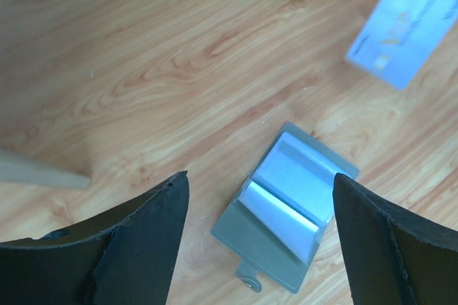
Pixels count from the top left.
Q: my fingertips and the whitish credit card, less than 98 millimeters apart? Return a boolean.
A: false
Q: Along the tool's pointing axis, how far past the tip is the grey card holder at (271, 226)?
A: 43 millimeters
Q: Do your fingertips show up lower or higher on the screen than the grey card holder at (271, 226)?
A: higher
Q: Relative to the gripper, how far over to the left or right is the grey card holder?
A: 9 millimeters right
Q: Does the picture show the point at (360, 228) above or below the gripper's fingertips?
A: below
